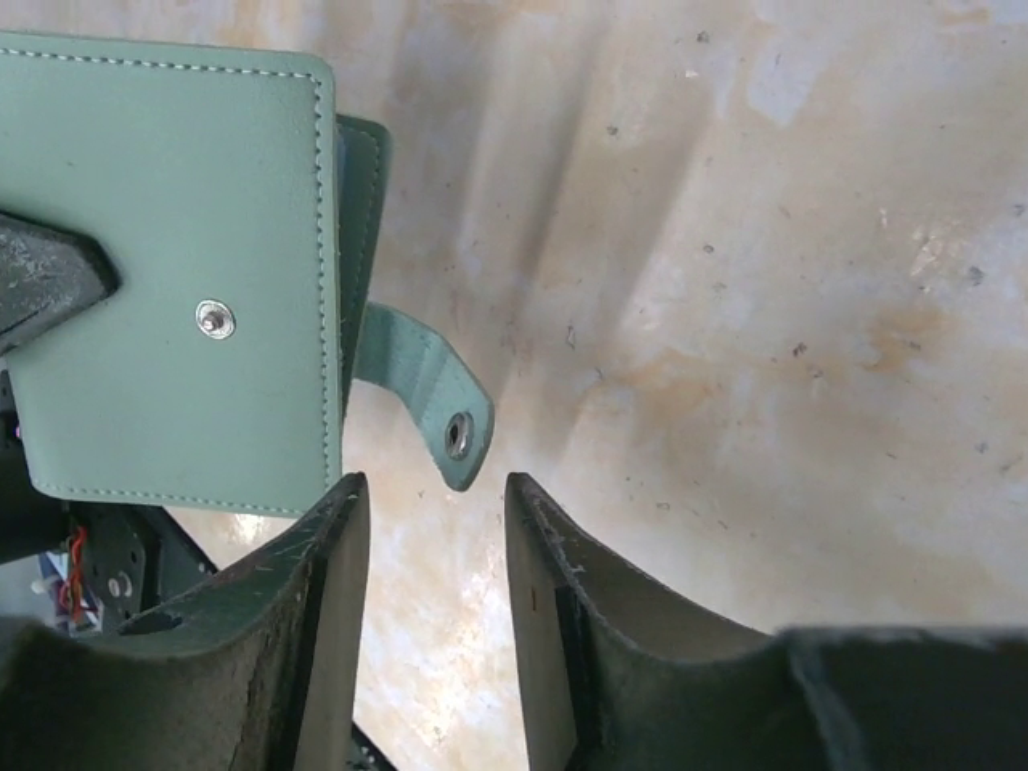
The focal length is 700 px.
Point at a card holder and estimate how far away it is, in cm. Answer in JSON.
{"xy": [169, 148], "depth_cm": 13.1}
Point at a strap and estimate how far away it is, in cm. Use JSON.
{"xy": [412, 362], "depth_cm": 16.1}
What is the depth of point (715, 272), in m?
0.15
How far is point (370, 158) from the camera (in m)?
0.14
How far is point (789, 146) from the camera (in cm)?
13.7
